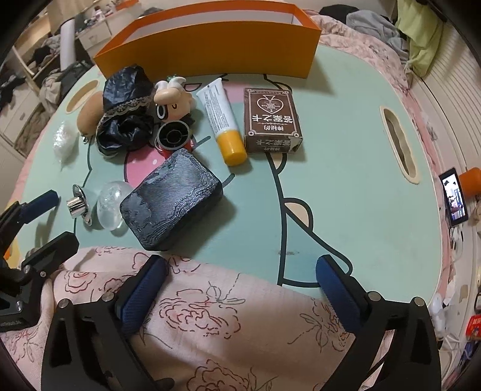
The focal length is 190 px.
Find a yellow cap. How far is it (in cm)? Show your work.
Pixel: (233, 149)
Endpoints: (220, 152), (243, 143)
Span in the image = √((243 − 220)² + (152 − 143)²) = 25 px
True span ≈ 1.6 cm
Distance = focal length × true span ÷ span in the image = 190 × 1.6 ÷ 25 = 12.2 cm
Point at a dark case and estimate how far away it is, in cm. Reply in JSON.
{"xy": [173, 201], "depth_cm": 9.6}
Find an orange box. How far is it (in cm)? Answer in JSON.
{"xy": [210, 51], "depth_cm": 13.2}
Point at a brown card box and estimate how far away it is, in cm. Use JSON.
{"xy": [272, 120], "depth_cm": 11.8}
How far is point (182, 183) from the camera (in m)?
0.099
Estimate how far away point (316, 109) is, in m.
0.148
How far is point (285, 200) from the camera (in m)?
0.123
